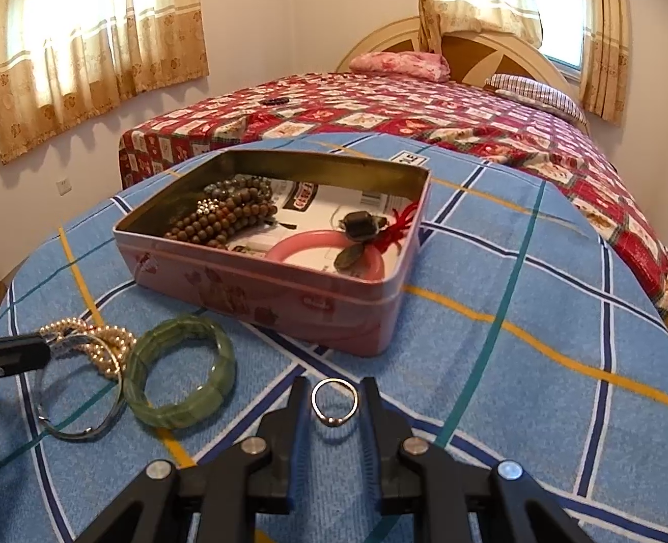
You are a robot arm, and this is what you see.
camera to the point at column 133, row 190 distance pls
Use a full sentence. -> Seen from the camera, the point at column 133, row 190 lies at a depth of 32.4 centimetres.
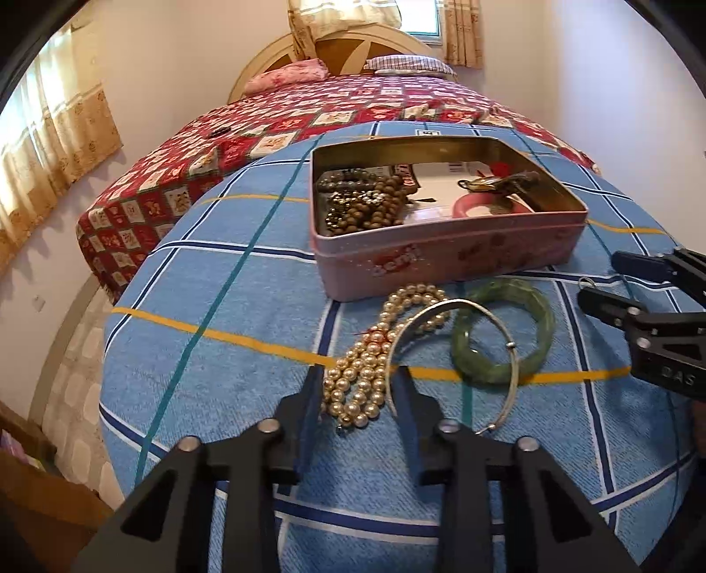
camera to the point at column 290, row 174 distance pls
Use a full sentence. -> Seen from the camera, the point at column 290, row 174 lies at a depth of 27.5 centimetres.
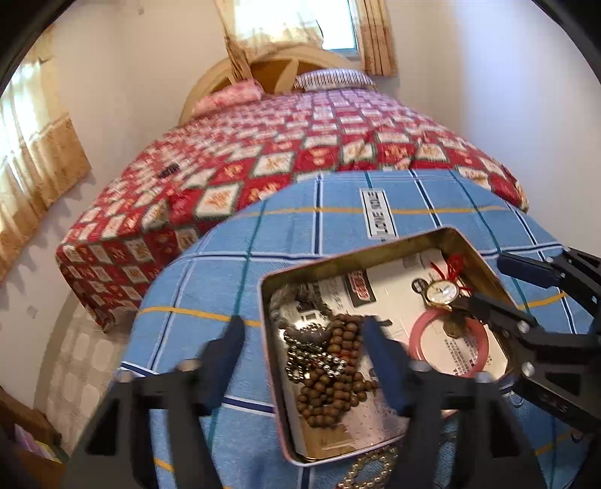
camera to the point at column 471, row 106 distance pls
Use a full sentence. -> Seen from the camera, the point at column 471, row 106 lies at a depth of 116.1 centimetres.
